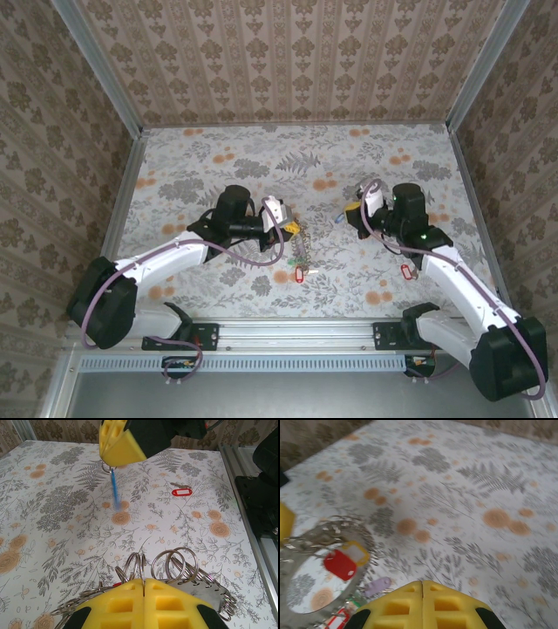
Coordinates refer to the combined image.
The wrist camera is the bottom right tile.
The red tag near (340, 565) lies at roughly 18 cm from the camera.
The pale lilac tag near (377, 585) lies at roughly 28 cm from the camera.
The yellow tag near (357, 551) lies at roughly 20 cm from the camera.
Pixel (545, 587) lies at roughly 24 cm from the camera.
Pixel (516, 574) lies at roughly 25 cm from the camera.
